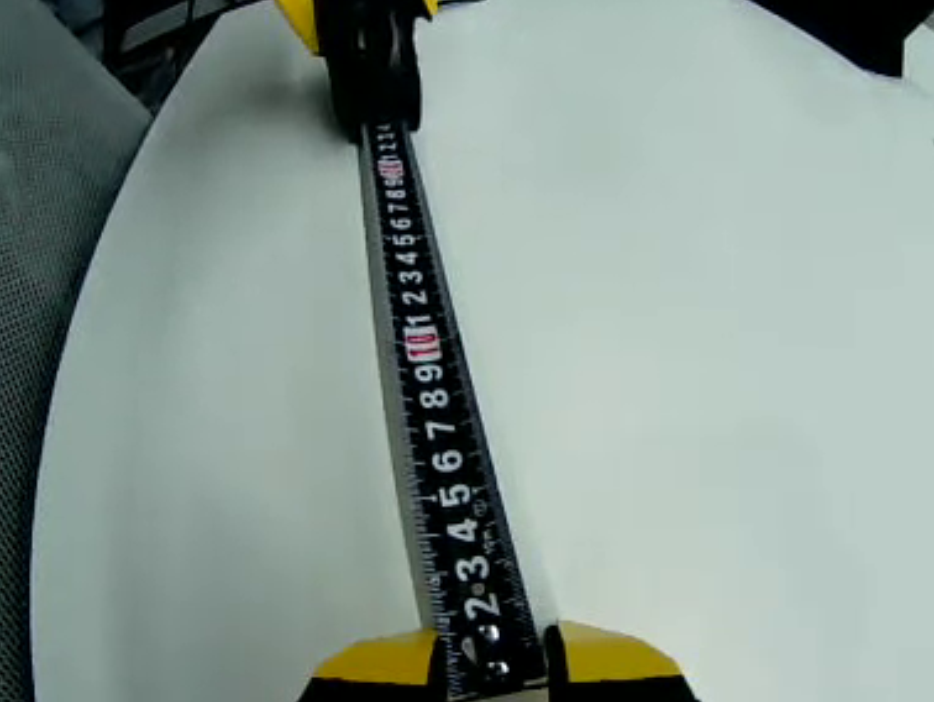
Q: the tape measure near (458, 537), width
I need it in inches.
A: 1.0 in
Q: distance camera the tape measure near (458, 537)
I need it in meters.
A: 0.126 m
